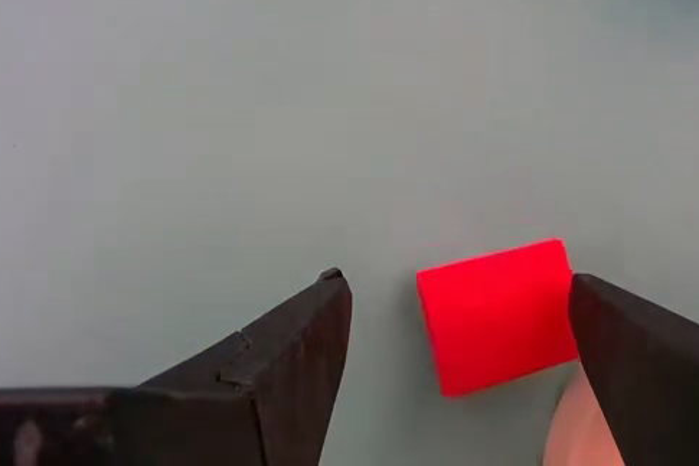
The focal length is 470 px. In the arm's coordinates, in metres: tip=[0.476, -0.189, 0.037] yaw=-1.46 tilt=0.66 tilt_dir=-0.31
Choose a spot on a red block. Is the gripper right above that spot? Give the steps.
Red block: pixel (497, 315)
Where the gripper would land: (463, 291)
Offset right in the picture ≈ 0.008 m
Offset up in the picture ≈ -0.005 m
Picture right, in the arm's axes = (cos(yaw), sin(yaw)) = (cos(-1.46), sin(-1.46)) = (0.111, -0.994)
Picture up, in the arm's axes = (-sin(yaw), cos(yaw)) = (0.994, 0.111)
Move = offset right × picture right + offset up × picture up = 0.008 × (0.111, -0.994) + (-0.005) × (0.994, 0.111) = (-0.004, -0.009) m
New position = tip + move = (0.476, -0.189) + (-0.004, -0.009) = (0.472, -0.198) m
Length of the move = √((-0.004)² + (-0.009)²) = 0.010 m
Lined up (within 0.02 m)? 0.010 < 0.02, so yes
